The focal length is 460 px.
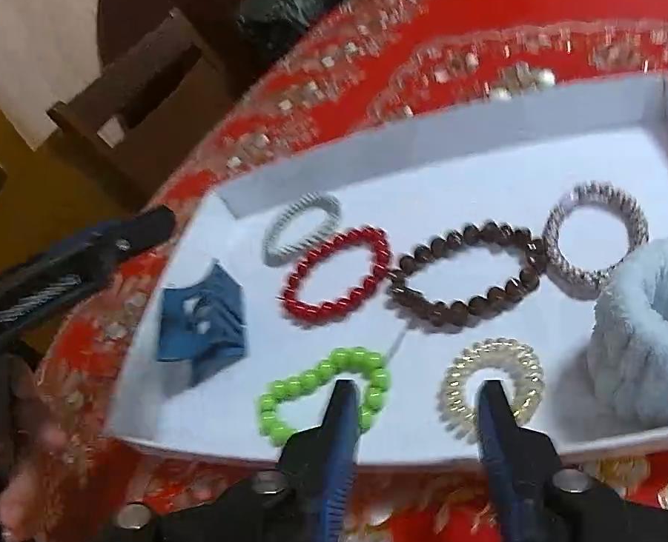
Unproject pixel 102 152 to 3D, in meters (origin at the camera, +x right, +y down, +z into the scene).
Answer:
(-0.437, -0.216, 0.755)

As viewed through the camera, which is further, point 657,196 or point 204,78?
point 204,78

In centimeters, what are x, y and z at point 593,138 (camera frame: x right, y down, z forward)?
(15.7, -8.4, 24.1)

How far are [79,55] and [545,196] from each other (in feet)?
3.59

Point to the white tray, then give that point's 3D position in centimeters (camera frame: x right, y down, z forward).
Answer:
(664, 109), at (20.5, -10.7, 22.2)

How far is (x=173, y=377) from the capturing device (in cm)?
28.2

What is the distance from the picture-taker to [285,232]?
12.77 inches

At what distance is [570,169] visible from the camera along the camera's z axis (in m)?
0.23

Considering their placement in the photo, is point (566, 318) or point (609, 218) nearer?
point (566, 318)

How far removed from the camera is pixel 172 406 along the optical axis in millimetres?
266

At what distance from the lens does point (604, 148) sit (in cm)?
23.2

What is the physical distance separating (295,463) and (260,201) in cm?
28.4

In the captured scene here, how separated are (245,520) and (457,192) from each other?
0.23m

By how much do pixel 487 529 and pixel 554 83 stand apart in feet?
1.02

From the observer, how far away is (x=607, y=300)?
0.13m

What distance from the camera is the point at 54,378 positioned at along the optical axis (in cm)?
38.0

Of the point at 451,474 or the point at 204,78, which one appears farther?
the point at 204,78

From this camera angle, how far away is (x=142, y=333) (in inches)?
10.53
